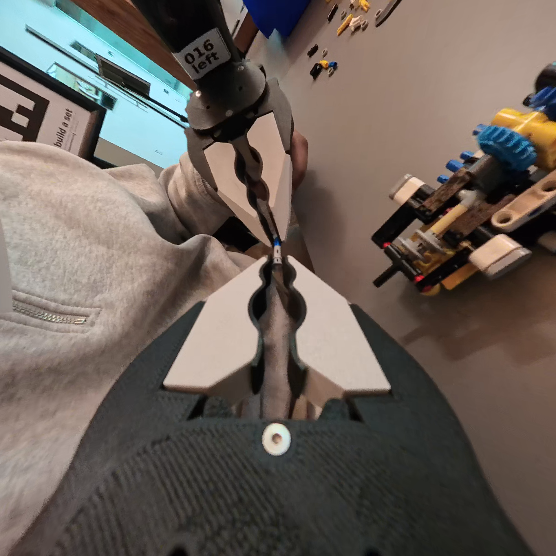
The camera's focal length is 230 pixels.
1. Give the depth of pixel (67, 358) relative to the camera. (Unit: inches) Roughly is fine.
Approx. 6 inches
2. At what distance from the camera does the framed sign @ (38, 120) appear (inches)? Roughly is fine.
Approx. 19 inches
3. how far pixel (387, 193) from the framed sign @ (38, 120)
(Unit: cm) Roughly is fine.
Approx. 69 centimetres
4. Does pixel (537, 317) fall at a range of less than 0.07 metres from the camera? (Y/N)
N
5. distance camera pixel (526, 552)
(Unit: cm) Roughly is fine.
Approx. 4 centimetres
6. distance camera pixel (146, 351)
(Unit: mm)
Approx. 74 millimetres
